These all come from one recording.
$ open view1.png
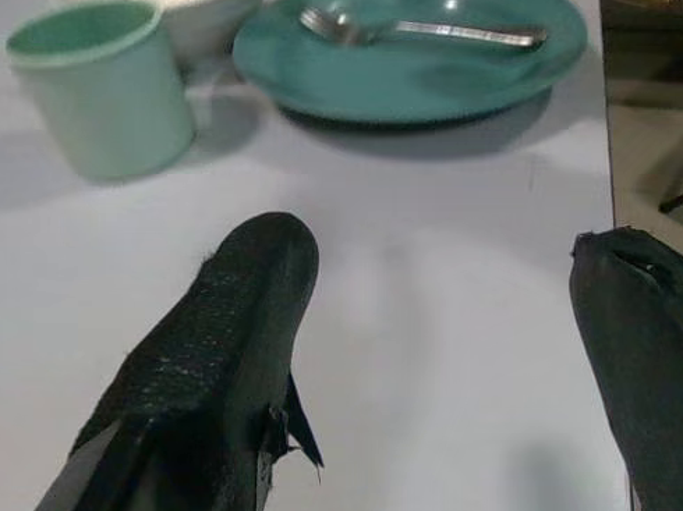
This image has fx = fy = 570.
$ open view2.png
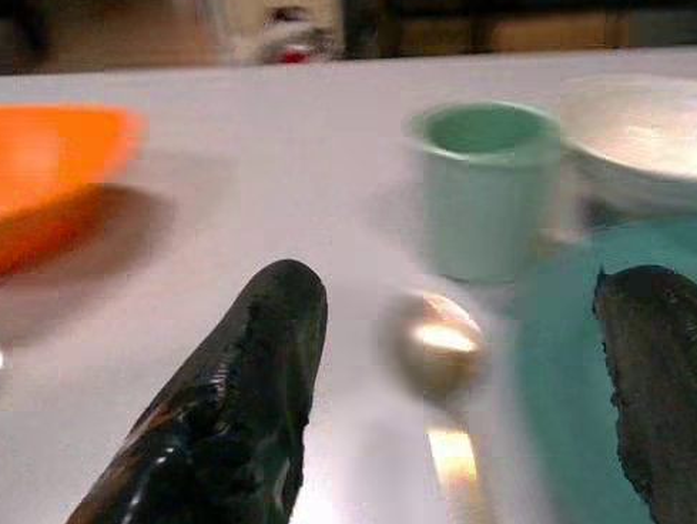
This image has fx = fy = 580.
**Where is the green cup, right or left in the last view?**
right

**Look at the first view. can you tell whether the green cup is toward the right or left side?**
left

